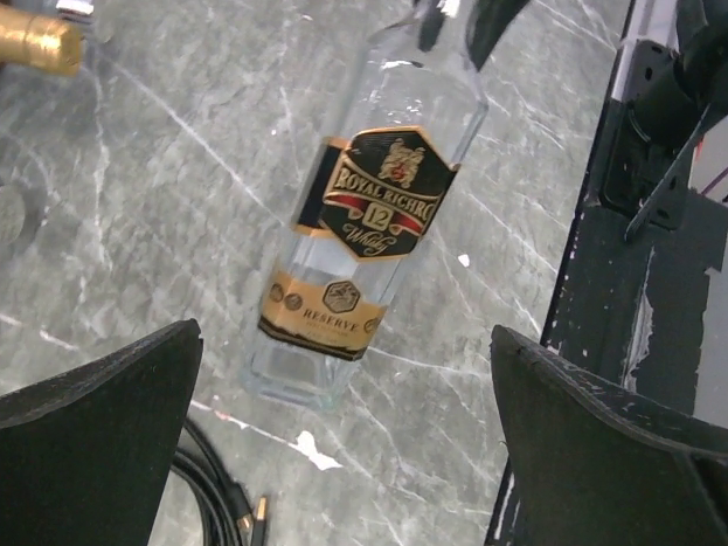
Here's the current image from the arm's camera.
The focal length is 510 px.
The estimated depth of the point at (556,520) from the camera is 9.7 centimeters.
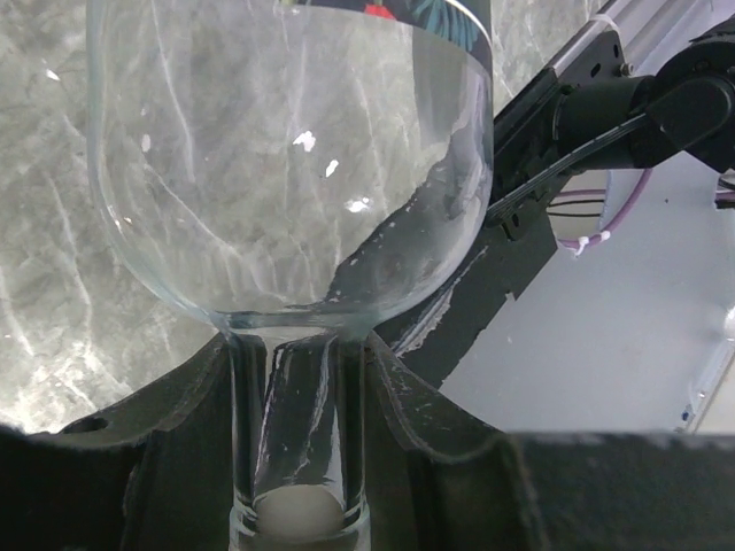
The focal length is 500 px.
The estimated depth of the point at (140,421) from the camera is 7.3 centimeters.
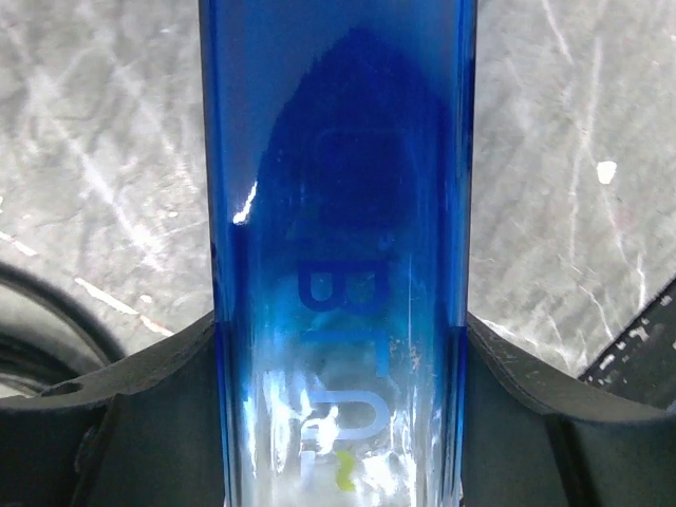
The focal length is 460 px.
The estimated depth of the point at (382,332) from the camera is 10.2 centimeters.
